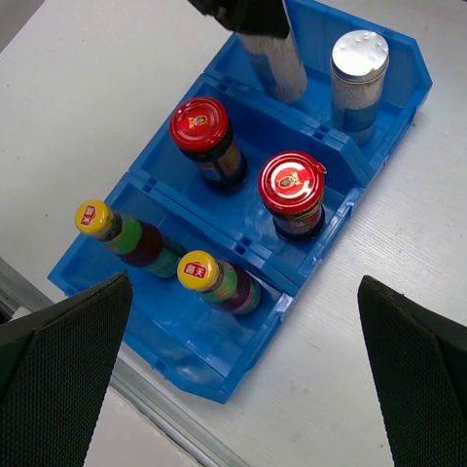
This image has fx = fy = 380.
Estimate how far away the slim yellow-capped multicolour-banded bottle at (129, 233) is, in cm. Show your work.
True span ≈ 4.3 cm
Edges: (119, 256), (136, 219)
Apparent span = √((136 − 119)² + (256 − 219)²) = 41 px
Depth = focal length × true span / apparent span = 380 × 4.3 / 41 = 39.9 cm
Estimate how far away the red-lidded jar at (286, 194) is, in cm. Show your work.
True span ≈ 6.0 cm
Edges: (260, 194), (322, 196)
Apparent span = √((322 − 260)² + (196 − 194)²) = 62 px
Depth = focal length × true span / apparent span = 380 × 6.0 / 62 = 36.8 cm
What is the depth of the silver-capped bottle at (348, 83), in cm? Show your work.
True span ≈ 5.7 cm
Edges: (331, 80), (381, 91)
Apparent span = √((381 − 331)² + (91 − 80)²) = 51 px
Depth = focal length × true span / apparent span = 380 × 5.7 / 51 = 42.5 cm
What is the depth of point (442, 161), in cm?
49.9
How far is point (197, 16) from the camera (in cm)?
63.6
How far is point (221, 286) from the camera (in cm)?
33.7
